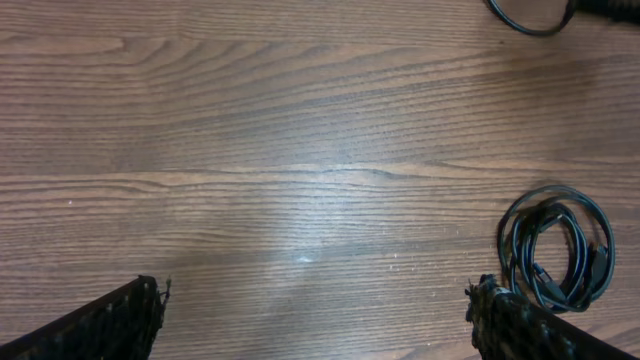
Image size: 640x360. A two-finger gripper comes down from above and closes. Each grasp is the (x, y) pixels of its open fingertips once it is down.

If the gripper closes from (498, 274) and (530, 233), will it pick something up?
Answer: No

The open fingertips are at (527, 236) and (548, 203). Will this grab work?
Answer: No

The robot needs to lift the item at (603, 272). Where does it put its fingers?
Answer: [[529, 199], [546, 240]]

